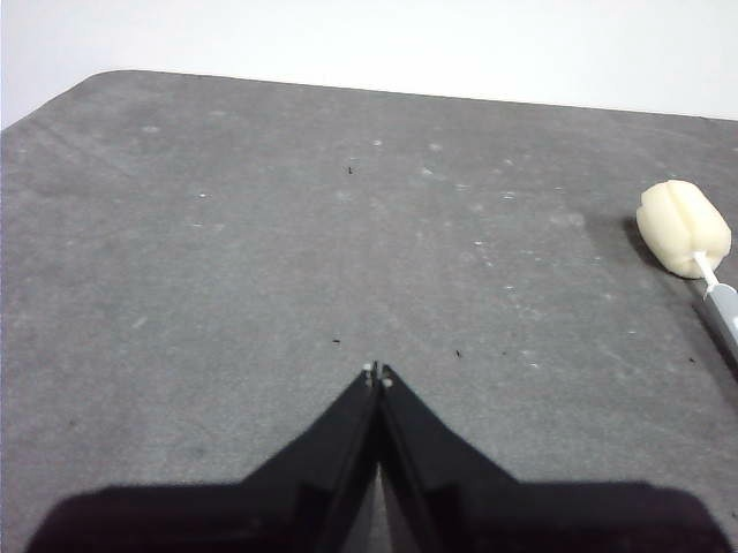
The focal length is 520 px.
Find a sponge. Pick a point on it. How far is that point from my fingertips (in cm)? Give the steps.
Where the fingertips would meet: at (382, 403), depth ≈ 12.3 cm
Sponge: at (680, 225), depth ≈ 38.5 cm
Forward = object depth - fingertip depth = 38.5 - 12.3 = 26.2 cm
Right of the fingertips ≈ 22.0 cm
Down from the fingertips ≈ -6.8 cm
Distance = √(forward² + right² + down²) = √(26.2² + 22.0² + (-6.8)²) = 34.9 cm
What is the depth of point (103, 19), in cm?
66.4
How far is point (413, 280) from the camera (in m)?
0.37
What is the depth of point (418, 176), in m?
0.51
